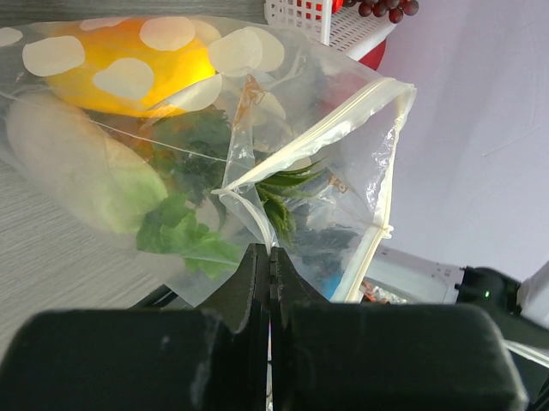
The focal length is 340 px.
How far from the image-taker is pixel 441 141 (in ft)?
2.49

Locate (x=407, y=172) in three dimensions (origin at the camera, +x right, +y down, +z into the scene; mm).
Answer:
(326, -86, 831)

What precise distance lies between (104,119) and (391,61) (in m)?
0.73

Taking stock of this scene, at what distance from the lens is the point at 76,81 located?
17.0cm

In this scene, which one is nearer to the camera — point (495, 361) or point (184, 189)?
point (495, 361)

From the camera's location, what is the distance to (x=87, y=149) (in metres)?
0.16

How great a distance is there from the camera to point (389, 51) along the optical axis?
2.430 ft

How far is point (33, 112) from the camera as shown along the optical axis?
0.567 feet

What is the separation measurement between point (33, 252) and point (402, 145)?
2.497 feet

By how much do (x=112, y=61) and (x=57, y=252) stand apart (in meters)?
0.20

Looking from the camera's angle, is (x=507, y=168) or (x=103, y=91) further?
(x=507, y=168)

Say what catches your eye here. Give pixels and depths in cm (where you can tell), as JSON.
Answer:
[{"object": "orange fruit", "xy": [129, 73], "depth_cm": 16.8}, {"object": "zipper", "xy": [320, 131], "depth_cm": 14.6}, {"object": "radish", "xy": [77, 167]}]

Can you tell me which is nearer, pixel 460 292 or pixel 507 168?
pixel 460 292

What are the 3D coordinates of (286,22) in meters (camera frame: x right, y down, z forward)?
(0.013, -0.210, 0.380)

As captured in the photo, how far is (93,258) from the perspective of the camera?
0.33m

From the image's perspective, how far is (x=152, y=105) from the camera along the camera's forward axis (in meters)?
0.16

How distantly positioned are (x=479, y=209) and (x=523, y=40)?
13.78 inches

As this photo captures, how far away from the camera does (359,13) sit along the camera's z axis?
1.601ft
